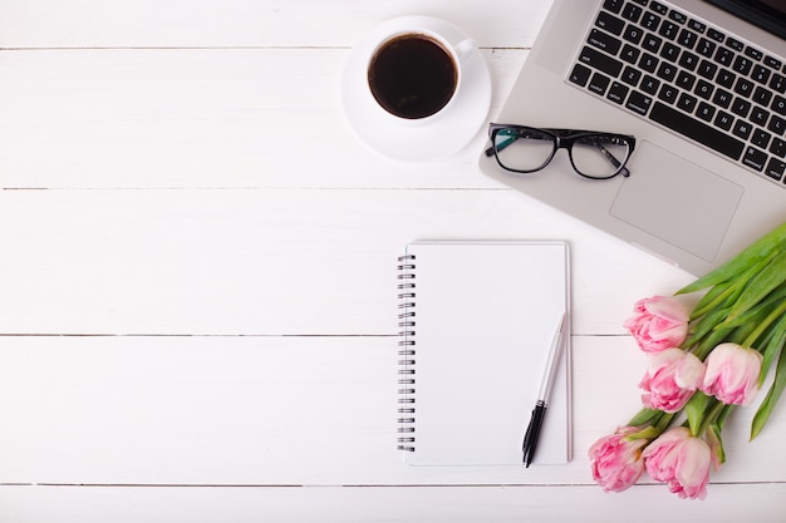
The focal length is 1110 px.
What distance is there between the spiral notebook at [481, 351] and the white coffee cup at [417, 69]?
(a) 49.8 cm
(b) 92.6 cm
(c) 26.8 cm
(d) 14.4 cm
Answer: (c) 26.8 cm
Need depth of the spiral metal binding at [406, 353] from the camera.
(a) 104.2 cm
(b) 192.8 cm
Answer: (a) 104.2 cm
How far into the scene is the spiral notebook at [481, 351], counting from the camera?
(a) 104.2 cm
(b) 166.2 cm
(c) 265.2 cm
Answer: (a) 104.2 cm
